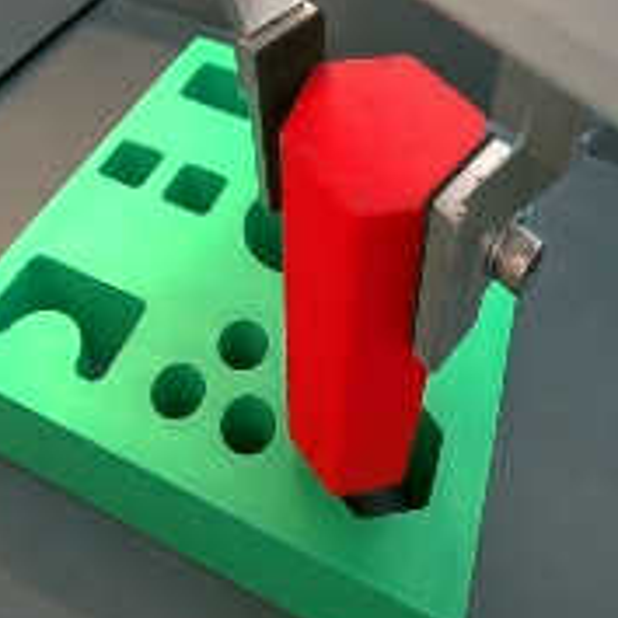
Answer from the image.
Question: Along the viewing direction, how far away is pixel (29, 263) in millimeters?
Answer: Around 259 millimetres

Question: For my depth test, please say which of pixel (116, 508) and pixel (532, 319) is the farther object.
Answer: Pixel (532, 319)

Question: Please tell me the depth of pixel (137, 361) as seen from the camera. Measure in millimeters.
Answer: Around 230 millimetres

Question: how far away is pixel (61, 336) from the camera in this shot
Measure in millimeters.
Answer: Around 235 millimetres

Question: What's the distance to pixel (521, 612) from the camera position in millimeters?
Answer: Around 227 millimetres

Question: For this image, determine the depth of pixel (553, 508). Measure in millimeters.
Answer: Around 255 millimetres

